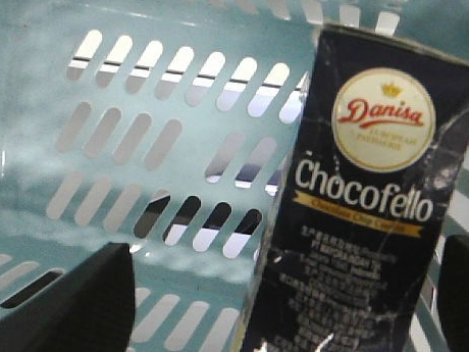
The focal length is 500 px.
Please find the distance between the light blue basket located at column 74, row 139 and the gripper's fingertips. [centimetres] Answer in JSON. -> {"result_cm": 22.3}
